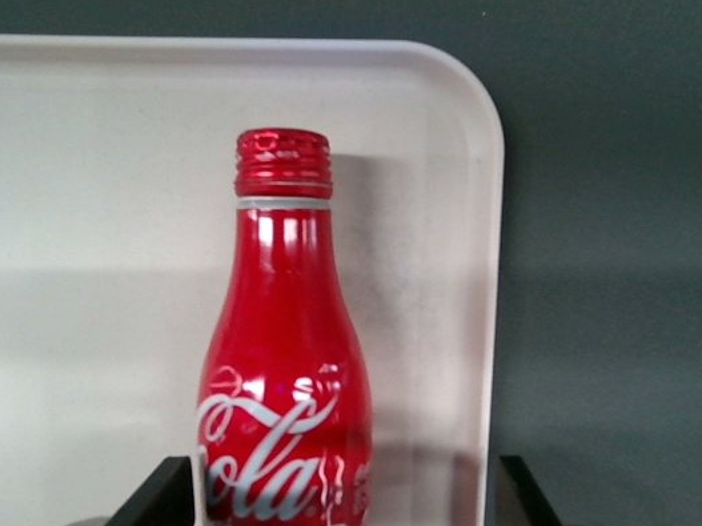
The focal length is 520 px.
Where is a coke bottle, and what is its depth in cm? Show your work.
Location: (287, 396)
Endpoints: (204, 368), (364, 368)
Span in pixels = 364 − 204 = 160 px
True span ≈ 4.5 cm
Depth = focal length × true span ÷ span in pixels = 520 × 4.5 ÷ 160 = 14.6 cm
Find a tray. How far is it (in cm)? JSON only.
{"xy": [73, 236], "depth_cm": 18.8}
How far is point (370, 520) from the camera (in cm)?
19.2
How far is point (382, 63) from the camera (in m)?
0.177
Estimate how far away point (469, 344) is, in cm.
18.6
